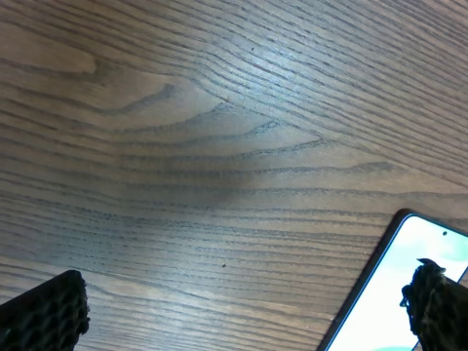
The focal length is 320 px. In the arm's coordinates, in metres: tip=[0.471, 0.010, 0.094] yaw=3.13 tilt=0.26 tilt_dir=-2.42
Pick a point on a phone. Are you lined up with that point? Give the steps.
Phone: pixel (370, 328)
Where the gripper would land: (206, 185)
Error right in the image ≈ 0.123 m
Error up in the image ≈ -0.120 m
Image right, in the arm's axes = (cos(yaw), sin(yaw)) = (cos(3.13), sin(3.13)) = (-1.000, 0.012)
Image up, in the arm's axes = (-sin(yaw), cos(yaw)) = (-0.012, -1.000)
Move = error right × image right + error up × image up = 0.123 × (-1.000, 0.012) + (-0.120) × (-0.012, -1.000) = (-0.122, 0.121) m
New position = tip + move = (0.471, 0.010) + (-0.122, 0.121) = (0.349, 0.131) m
Distance to move = √((-0.122)² + 0.121²) = 0.172 m
Lined up (within 0.02 m)? 0.172 ≥ 0.02, so no
